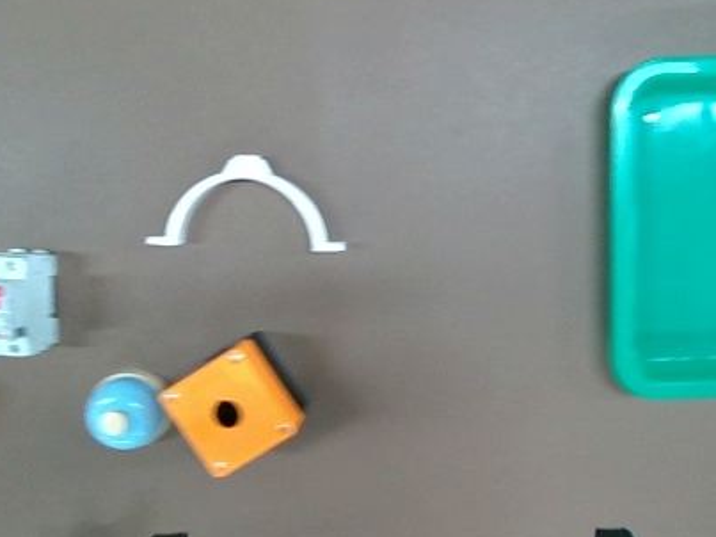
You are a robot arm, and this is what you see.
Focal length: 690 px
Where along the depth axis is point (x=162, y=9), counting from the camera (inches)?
Close to 21.7 inches.
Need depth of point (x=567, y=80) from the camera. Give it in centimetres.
52.4 centimetres or so.
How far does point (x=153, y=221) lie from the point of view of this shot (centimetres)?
It's 57.5 centimetres away.
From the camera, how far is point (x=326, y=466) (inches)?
Approximately 23.2 inches.
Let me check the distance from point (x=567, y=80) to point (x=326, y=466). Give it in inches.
~14.7 inches
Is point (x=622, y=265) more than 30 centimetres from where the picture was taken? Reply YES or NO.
YES
